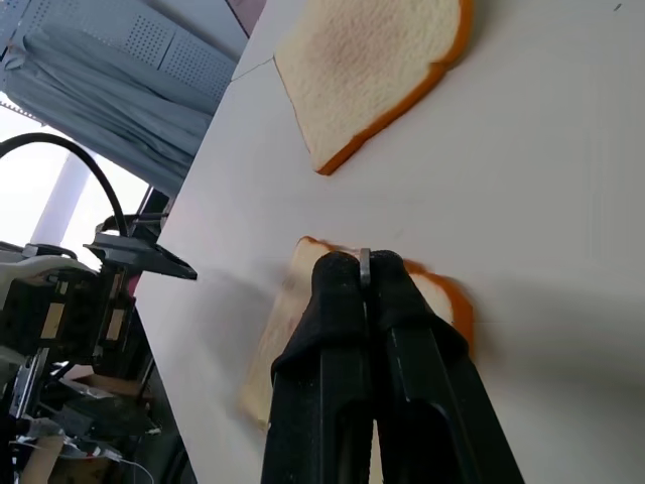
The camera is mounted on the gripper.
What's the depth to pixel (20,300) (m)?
0.208 m.
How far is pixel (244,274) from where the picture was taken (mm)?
330 mm.
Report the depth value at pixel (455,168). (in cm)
18.7 cm.
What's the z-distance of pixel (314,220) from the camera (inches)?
10.7 in.
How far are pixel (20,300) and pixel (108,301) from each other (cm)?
4.5 cm.
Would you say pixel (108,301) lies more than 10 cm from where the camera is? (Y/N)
Y.
